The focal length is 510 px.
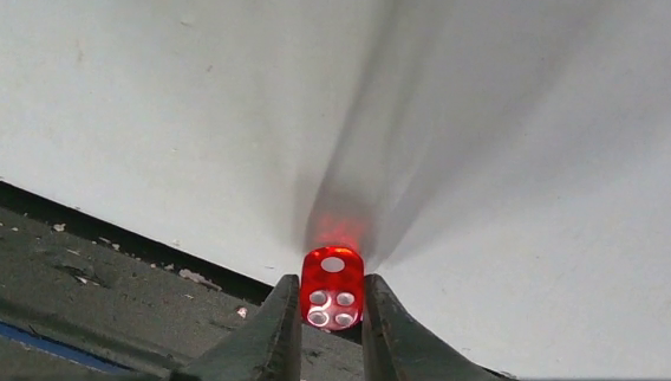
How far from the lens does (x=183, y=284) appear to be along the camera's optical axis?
0.165 m

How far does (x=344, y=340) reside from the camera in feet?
0.557

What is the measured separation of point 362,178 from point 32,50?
0.090 m

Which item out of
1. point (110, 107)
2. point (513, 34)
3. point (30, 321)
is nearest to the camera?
point (513, 34)

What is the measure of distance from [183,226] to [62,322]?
70 mm

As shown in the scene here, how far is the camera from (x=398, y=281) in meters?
0.155

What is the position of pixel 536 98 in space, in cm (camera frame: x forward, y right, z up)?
(12.2, 4.8, 2.2)

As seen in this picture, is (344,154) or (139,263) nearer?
(344,154)

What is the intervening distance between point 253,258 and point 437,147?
0.066 m

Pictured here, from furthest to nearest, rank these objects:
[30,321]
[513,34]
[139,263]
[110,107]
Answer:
[30,321] → [139,263] → [110,107] → [513,34]

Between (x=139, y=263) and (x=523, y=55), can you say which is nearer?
(x=523, y=55)

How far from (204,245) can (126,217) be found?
0.082 ft

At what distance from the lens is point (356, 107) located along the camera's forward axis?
12.8cm

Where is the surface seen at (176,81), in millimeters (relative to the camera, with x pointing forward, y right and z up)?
(130, -40, 27)

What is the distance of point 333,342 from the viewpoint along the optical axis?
17.1cm

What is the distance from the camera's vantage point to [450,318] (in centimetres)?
16.0

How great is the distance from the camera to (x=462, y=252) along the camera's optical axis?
147 millimetres

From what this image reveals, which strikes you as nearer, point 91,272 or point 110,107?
point 110,107

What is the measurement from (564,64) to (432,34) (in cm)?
3.1

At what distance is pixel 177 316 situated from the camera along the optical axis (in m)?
0.173

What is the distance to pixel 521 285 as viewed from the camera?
0.493 ft

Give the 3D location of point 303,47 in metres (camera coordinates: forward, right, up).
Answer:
(0.122, -0.008, 0.033)

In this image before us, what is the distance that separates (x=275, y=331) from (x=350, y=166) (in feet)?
0.175
